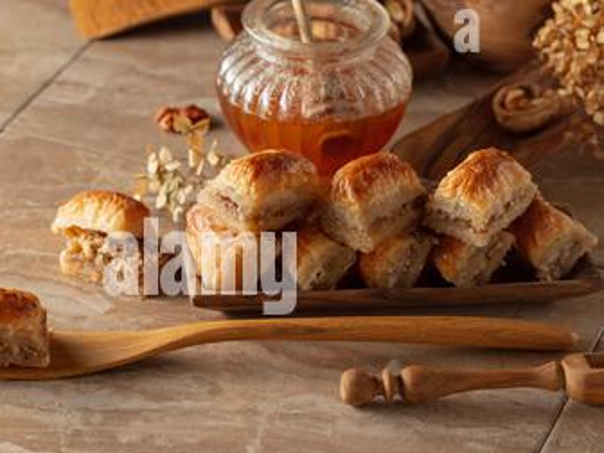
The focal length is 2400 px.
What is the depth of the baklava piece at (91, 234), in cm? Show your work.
Endpoints: (50, 229), (144, 229)
True size ≈ 4.4 cm
Size in pixels = 144 − 50 = 94 px
Depth = focal length × true size / size in pixels = 2400 × 4.4 / 94 = 112.3 cm
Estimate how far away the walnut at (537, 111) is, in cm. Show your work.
Endpoints: (491, 106), (573, 106)
True size ≈ 4.2 cm
Size in pixels = 573 − 491 = 82 px
Depth = focal length × true size / size in pixels = 2400 × 4.2 / 82 = 122.9 cm
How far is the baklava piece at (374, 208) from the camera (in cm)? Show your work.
Endpoints: (324, 201), (423, 201)
True size ≈ 4.5 cm
Size in pixels = 423 − 324 = 99 px
Depth = focal length × true size / size in pixels = 2400 × 4.5 / 99 = 109.1 cm
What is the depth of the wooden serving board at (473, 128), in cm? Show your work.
Endpoints: (404, 160), (552, 77)
True size ≈ 8.7 cm
Size in pixels = √((552 − 404)² + (160 − 77)²) = 170 px
Depth = focal length × true size / size in pixels = 2400 × 8.7 / 170 = 122.8 cm
